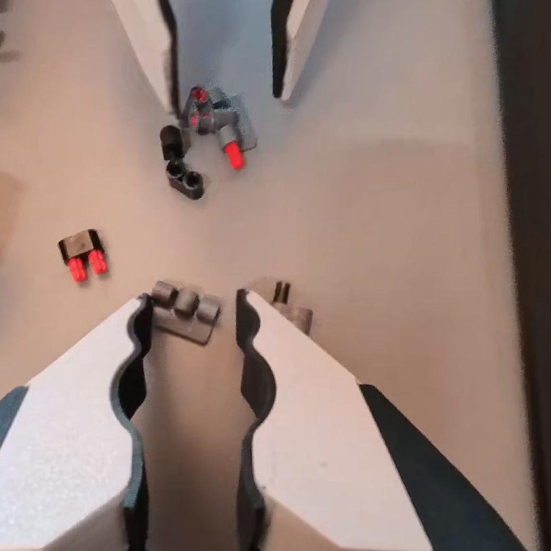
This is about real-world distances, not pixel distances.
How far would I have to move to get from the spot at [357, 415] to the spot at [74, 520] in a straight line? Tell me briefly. Straight line: 5.6 centimetres.
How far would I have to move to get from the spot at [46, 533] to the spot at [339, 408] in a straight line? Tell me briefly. Straight line: 5.8 centimetres.
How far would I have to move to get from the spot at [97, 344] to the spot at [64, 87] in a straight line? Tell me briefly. Straight line: 13.0 centimetres.
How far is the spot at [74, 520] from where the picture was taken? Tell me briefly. Around 5.6 centimetres.
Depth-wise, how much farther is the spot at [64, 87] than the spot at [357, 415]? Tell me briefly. 9.1 centimetres behind.
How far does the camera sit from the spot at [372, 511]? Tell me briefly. Estimated at 6.6 centimetres.
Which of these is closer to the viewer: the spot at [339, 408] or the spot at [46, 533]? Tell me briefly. Closer: the spot at [46, 533]
